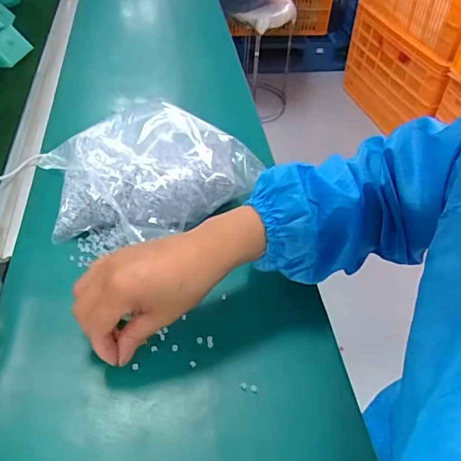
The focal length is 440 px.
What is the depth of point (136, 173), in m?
0.477
